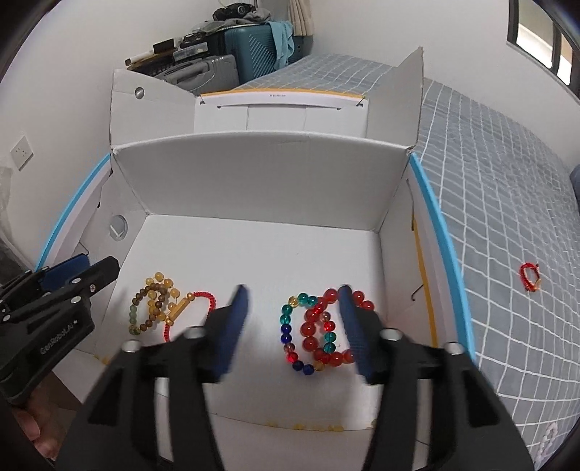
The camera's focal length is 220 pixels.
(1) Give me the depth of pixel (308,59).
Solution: about 83 cm
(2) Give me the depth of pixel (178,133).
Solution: about 34 cm
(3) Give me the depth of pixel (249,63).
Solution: about 70 cm
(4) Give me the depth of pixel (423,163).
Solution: about 37 cm
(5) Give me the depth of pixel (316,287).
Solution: about 22 cm
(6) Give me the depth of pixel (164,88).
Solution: about 26 cm
